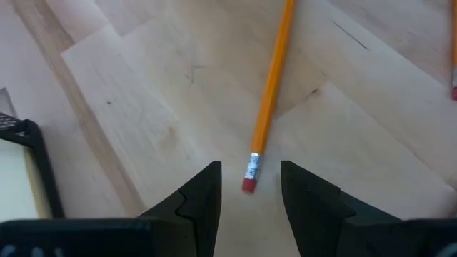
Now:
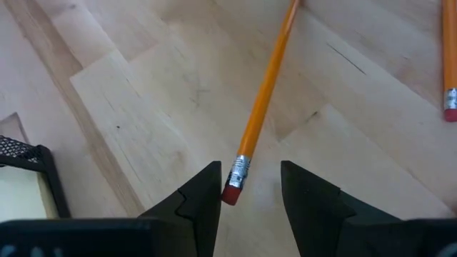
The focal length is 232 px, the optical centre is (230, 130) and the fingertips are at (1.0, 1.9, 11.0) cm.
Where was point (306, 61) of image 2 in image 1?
[307, 36]
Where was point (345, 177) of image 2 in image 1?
[345, 157]
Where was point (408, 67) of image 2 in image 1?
[414, 43]
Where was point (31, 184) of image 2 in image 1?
[17, 157]
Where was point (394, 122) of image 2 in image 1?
[398, 100]
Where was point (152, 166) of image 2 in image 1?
[143, 143]
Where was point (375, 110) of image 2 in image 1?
[378, 87]
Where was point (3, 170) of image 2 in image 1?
out of view
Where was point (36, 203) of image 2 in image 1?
[21, 177]
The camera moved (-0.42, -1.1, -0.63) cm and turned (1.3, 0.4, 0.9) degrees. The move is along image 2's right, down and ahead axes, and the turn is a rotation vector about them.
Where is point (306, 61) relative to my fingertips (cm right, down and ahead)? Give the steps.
Match in image 1: (307, 36)
Lens distortion: small
Corrected for the turn = (307, 36) rotated by (-1.3, -0.4, -0.9) degrees = (303, 41)
Shift in y = 41 - 61 = -20 px
Pixels from centre = 41 - 130 = -89 px
Depth = (focal length · move down - pixels from centre · move ahead) / shift = (232 · (-1.1) - (-89) · (-0.63)) / (-20) = (-255.2 - 56.07) / (-20) = -311.27 / (-20) = 15.6 cm
Right of the camera = (x - centre x) · depth / focal length = (306 - 230) · 15.6 / 232 = 5.1 cm
Down from the camera = (y - centre y) · depth / focal length = (61 - 130) · 15.6 / 232 = -4.6 cm
From the fingertips = (right, down, depth) - fingertips = (5.1, -4.6, 15.6) - (1.0, 1.9, 11.0) = (4.1, -6.5, 4.6) cm
If I closed now, would that point be between the fingertips? no
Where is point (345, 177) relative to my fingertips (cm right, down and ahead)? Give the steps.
Match in image 1: (345, 157)
Lens distortion: small
Corrected for the turn = (345, 157) rotated by (-1.3, -0.4, -0.9) degrees = (344, 160)
Shift in y = 160 - 177 = -17 px
Pixels from centre = 160 - 130 = 30 px
Depth = (focal length · move down - pixels from centre · move ahead) / shift = (232 · (-1.1) - 30 · (-0.63)) / (-17) = (-255.2 - (-18.9)) / (-17) = -236.3 / (-17) = 13.9 cm
Right of the camera = (x - centre x) · depth / focal length = (345 - 230) · 13.9 / 232 = 6.9 cm
Down from the camera = (y - centre y) · depth / focal length = (177 - 130) · 13.9 / 232 = 2.8 cm
From the fingertips = (right, down, depth) - fingertips = (6.9, 2.8, 13.9) - (1.0, 1.9, 11.0) = (5.9, 0.9, 2.9) cm
If I closed now, would that point be between the fingertips? no
